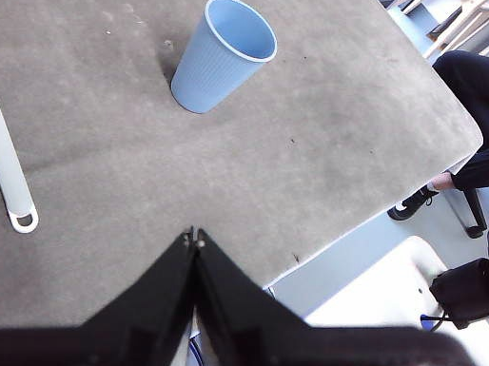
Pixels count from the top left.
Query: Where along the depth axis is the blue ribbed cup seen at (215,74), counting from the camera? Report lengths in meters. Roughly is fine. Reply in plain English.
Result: From the viewpoint of this photo, the blue ribbed cup seen at (215,74) is 0.44 meters away.
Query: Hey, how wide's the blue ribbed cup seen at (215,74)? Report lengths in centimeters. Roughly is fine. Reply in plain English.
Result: The breadth of the blue ribbed cup seen at (215,74) is about 7 centimeters.
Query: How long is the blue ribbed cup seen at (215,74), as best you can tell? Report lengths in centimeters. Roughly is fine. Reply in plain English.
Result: Measured along its longest side, the blue ribbed cup seen at (215,74) is about 13 centimeters.
